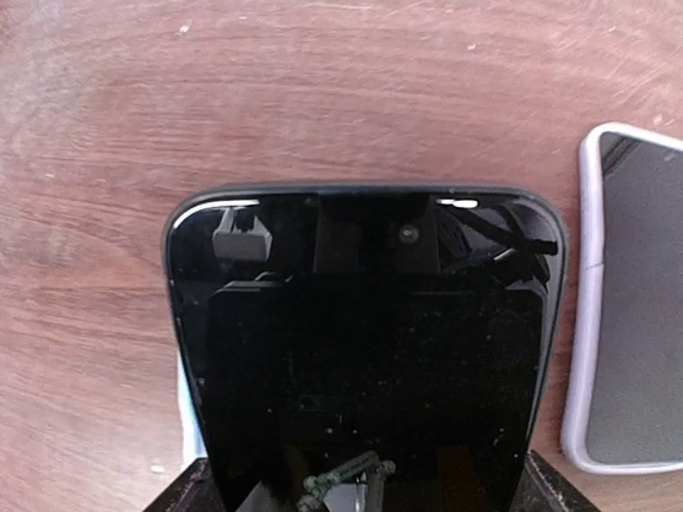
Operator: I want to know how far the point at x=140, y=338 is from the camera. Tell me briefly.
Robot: I'd estimate 6.6 inches.
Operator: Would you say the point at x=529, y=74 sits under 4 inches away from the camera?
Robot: Nope
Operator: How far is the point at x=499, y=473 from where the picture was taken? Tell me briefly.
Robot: Estimated at 3.1 inches.
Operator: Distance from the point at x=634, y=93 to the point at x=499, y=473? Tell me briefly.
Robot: Looks like 7.9 inches.
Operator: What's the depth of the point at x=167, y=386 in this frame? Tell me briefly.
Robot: I'd estimate 6.4 inches.
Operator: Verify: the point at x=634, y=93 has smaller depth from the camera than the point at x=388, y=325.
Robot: Nope
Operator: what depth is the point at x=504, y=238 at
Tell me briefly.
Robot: Around 2.7 inches.
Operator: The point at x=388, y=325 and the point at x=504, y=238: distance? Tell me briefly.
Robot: I get 1.0 inches.
